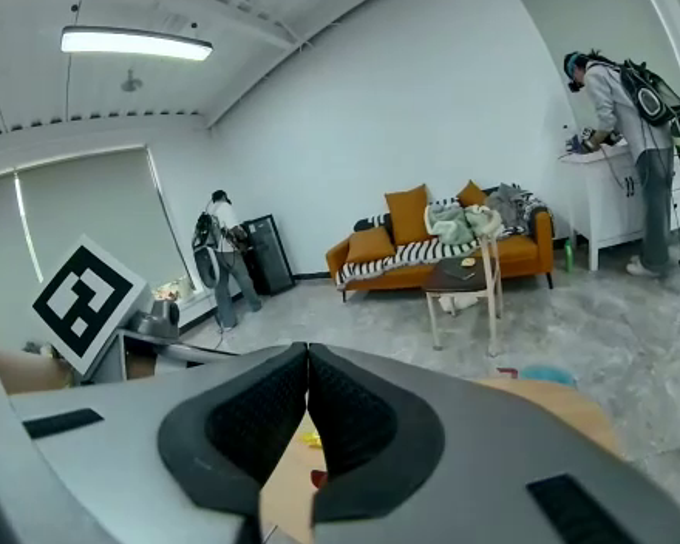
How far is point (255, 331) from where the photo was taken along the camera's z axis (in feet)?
7.312

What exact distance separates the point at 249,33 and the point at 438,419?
263.9 cm

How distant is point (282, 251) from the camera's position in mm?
2997

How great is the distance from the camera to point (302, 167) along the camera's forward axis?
2.473 metres

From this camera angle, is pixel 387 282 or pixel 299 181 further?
pixel 299 181

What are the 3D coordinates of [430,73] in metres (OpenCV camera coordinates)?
(0.849, -1.663, 1.530)

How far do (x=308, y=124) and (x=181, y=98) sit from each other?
180.8cm

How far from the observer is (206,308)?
2818 millimetres

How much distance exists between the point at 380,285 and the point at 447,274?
0.716m

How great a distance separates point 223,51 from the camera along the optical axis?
62.54 inches

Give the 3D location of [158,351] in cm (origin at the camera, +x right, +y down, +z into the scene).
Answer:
(-10.7, 5.3, 11.5)

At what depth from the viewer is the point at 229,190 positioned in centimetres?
315.6

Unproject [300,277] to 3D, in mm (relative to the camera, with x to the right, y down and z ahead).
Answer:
(-536, 82, 3173)

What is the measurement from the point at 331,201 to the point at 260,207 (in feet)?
3.751

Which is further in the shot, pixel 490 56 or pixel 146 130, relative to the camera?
pixel 146 130

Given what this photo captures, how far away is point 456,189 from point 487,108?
736mm

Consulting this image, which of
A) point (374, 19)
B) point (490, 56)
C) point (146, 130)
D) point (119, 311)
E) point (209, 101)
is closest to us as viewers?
point (119, 311)

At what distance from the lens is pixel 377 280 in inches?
75.06

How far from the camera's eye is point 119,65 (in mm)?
1034

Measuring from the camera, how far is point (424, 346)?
1.404 metres

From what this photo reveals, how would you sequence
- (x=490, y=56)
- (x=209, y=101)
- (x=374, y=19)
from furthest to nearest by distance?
(x=209, y=101)
(x=374, y=19)
(x=490, y=56)

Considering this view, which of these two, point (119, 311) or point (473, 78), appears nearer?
point (119, 311)

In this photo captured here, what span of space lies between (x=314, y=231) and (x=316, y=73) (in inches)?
71.38
